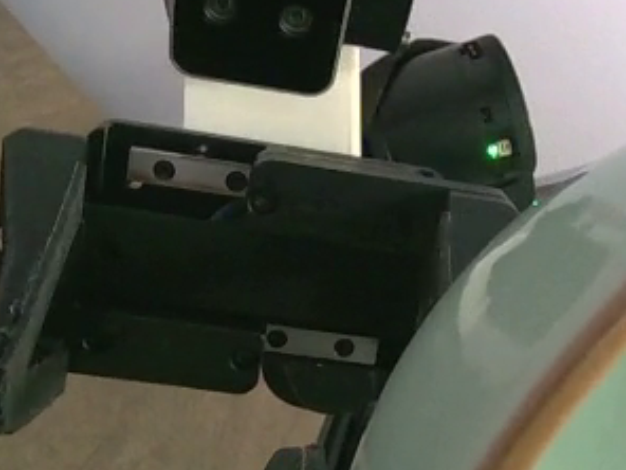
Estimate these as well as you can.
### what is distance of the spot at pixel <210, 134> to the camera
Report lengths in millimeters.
About 233 millimeters.

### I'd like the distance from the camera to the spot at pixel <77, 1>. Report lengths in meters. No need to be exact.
About 0.79 meters.

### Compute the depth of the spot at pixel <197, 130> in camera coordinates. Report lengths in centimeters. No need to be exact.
About 24 centimeters.

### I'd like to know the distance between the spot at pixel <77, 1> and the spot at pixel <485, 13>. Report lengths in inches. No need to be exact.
About 15 inches.

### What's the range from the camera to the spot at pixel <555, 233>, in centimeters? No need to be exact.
About 8 centimeters.

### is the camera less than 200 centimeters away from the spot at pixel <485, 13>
Yes.

